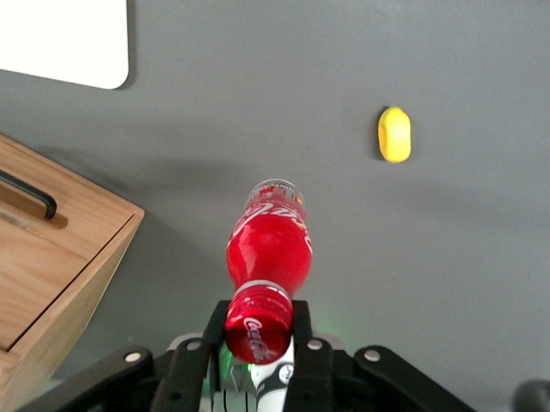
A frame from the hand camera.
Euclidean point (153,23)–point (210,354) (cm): 49.4
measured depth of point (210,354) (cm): 11.3
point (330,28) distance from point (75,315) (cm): 55.6
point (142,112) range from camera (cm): 52.3
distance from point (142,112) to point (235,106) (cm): 15.0
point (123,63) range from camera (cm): 48.5
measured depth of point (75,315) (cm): 48.5
